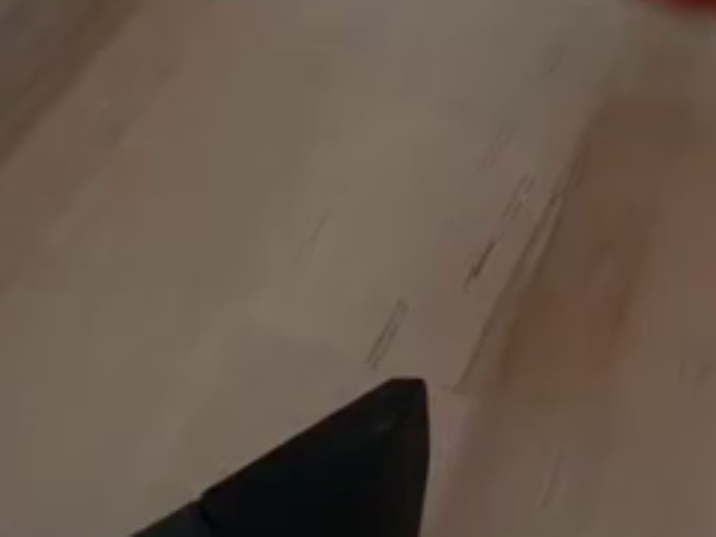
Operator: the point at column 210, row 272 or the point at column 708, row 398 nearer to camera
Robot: the point at column 708, row 398
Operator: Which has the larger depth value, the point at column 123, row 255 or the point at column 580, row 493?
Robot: the point at column 123, row 255
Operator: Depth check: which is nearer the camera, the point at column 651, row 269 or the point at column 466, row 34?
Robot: the point at column 651, row 269
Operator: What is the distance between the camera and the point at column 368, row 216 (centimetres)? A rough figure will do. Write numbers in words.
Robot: nineteen centimetres
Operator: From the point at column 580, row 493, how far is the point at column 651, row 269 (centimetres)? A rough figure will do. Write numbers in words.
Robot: four centimetres
